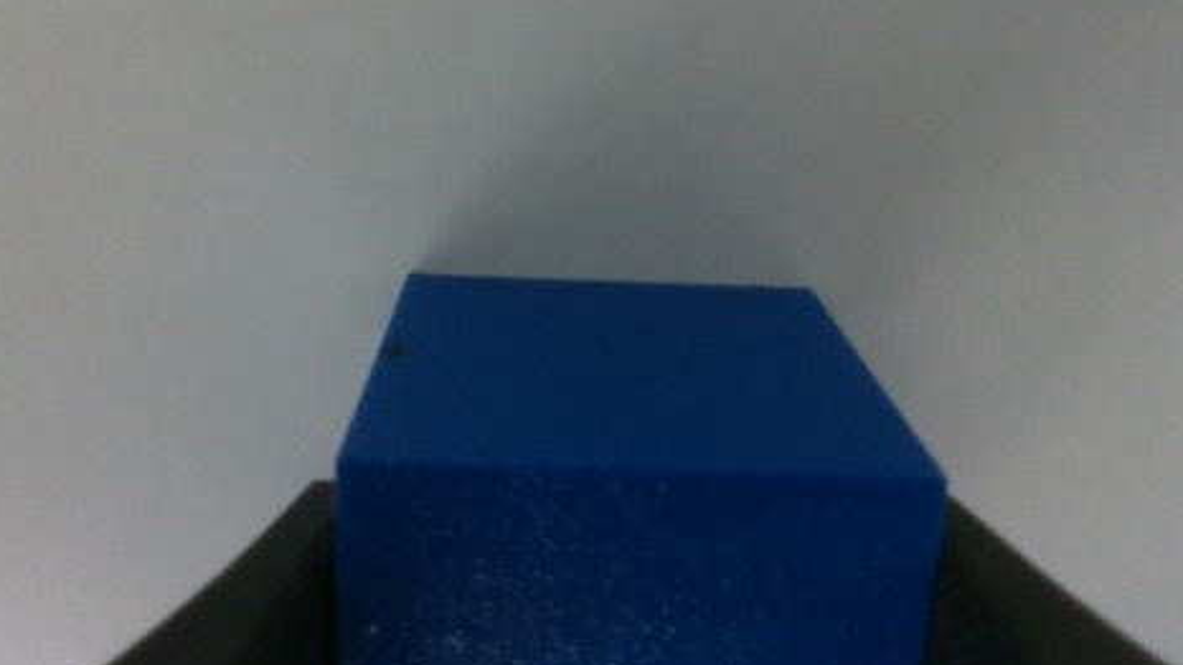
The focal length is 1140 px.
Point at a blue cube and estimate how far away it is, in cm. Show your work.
Position in the image: (641, 519)
Edges: (338, 497), (943, 497)
Span in pixels = 943 − 338 = 605 px
True span ≈ 5.2 cm
Distance = focal length × true span ÷ span in pixels = 1140 × 5.2 ÷ 605 = 9.8 cm
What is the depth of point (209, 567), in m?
0.15
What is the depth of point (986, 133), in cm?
13.9
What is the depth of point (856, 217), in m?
0.14
